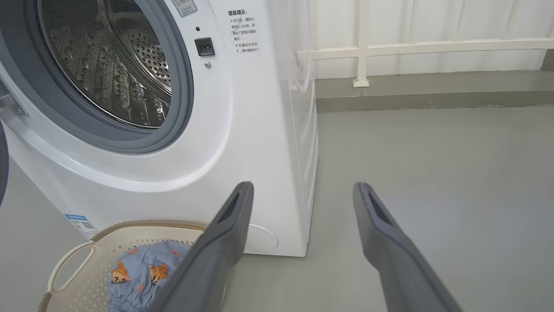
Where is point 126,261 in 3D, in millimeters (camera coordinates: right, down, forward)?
(-288, 203, 510)

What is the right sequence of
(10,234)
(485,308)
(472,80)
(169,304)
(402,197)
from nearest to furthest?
(169,304)
(485,308)
(402,197)
(10,234)
(472,80)

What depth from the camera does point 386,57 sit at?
3.786 feet

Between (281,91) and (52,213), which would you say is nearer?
(281,91)

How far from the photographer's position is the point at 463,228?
0.559m

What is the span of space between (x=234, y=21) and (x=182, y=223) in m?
0.399

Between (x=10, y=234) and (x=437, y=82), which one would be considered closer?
(x=10, y=234)

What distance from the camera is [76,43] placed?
0.500 metres

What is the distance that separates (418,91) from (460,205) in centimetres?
58.0

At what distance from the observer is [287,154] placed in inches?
14.91

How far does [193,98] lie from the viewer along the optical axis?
1.228ft

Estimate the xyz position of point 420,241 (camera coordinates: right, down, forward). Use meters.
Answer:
(0.319, 0.192, 0.551)

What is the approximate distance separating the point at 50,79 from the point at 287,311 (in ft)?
1.933

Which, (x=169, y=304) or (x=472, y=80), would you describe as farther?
(x=472, y=80)

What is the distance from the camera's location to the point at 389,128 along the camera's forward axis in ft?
3.121

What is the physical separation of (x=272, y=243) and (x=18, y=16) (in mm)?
561

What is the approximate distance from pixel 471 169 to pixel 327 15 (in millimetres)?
782

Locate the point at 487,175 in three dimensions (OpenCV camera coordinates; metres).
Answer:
(0.596, 0.055, 0.676)

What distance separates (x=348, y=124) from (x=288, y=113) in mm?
710

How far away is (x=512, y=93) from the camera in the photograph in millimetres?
921

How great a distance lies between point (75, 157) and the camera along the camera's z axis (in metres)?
0.497

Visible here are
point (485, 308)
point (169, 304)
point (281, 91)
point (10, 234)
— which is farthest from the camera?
point (10, 234)

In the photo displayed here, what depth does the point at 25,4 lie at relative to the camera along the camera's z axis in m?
0.376
